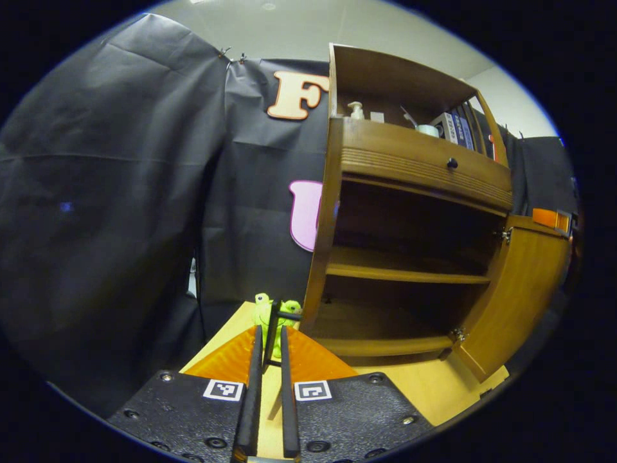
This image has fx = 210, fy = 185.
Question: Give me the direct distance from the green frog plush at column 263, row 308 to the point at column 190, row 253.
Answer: 0.327 m.

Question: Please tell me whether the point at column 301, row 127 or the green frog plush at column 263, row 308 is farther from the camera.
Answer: The point at column 301, row 127.

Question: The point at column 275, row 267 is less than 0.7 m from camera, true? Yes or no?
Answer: No.

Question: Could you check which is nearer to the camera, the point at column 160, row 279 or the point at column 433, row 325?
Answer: The point at column 160, row 279.

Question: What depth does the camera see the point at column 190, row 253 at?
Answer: 0.611 m.

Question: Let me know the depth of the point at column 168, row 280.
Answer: 0.510 m.

